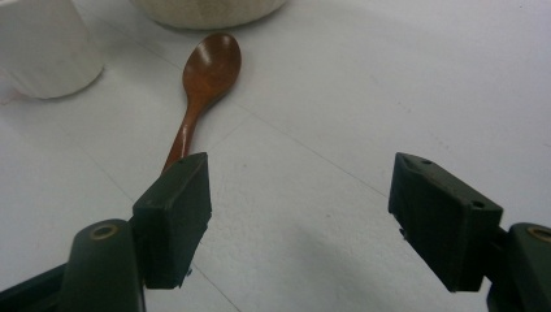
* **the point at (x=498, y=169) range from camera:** 167 mm
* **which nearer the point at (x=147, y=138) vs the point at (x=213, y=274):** the point at (x=213, y=274)
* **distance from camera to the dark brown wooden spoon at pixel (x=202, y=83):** 198 mm
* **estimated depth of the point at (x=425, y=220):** 79 mm
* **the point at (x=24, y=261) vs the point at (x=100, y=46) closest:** the point at (x=24, y=261)
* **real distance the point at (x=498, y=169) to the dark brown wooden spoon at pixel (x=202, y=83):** 196 mm
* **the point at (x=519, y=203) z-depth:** 155 mm
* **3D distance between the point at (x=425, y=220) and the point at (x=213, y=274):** 99 mm
